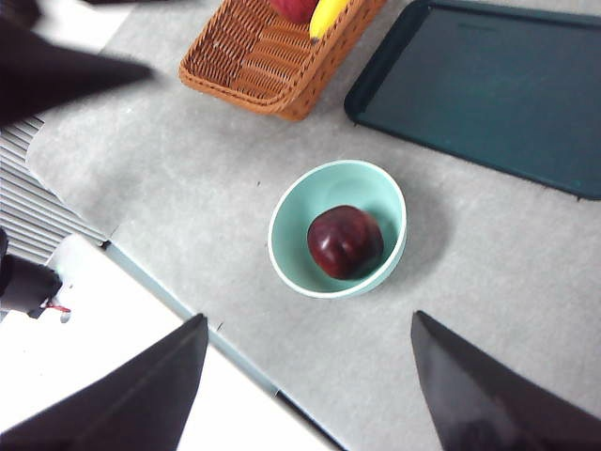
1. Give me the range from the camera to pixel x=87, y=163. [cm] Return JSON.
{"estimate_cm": 63.0}
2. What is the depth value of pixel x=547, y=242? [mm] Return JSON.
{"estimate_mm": 321}
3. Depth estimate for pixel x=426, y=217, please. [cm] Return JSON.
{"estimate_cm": 37.0}
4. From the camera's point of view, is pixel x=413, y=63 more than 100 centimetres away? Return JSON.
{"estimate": false}
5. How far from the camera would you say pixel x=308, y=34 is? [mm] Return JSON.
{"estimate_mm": 517}
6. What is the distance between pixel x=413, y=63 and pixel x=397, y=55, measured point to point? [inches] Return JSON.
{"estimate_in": 0.9}
